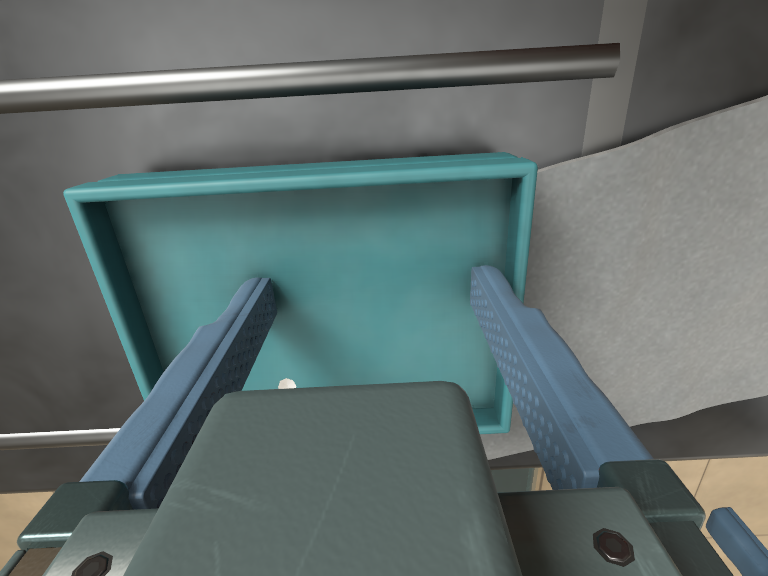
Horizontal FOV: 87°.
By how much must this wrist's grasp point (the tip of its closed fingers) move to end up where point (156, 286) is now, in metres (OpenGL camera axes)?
(-0.088, 0.002, 0.002)

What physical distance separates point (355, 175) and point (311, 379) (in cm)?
9.8

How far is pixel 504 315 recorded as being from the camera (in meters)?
0.127

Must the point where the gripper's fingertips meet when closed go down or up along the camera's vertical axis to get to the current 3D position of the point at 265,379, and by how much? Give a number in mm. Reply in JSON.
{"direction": "down", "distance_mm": 41}

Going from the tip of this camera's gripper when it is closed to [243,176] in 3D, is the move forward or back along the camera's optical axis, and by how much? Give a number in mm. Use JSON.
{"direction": "back", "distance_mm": 29}

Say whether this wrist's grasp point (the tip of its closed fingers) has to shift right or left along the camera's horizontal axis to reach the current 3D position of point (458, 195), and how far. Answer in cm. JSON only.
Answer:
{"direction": "right", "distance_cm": 3.3}

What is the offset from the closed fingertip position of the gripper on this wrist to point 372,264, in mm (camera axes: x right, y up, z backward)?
(0, 10, 5)

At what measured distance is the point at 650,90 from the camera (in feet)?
0.539

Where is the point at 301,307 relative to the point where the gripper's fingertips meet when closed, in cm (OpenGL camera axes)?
(-3.0, -0.7, -0.3)

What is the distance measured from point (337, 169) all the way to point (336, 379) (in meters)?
0.095

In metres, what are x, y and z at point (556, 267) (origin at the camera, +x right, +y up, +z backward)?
(0.082, 0.010, -0.193)

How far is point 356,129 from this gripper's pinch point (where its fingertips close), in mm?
67

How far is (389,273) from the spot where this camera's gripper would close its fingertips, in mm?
10

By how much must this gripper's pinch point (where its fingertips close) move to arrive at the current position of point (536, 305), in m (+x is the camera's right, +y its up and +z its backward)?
(0.080, -0.008, -0.032)

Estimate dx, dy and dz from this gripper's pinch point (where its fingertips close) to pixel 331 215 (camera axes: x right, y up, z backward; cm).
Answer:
(-1.5, 2.9, 1.4)

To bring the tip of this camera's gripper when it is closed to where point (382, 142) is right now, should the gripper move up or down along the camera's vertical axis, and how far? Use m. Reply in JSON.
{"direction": "up", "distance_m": 0.062}

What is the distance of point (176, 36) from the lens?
0.154m

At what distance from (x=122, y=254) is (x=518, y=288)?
0.154 meters

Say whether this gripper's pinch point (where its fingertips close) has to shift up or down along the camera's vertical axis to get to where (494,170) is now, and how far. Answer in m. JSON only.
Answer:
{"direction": "up", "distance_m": 0.040}

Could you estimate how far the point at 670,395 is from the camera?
8.86 inches
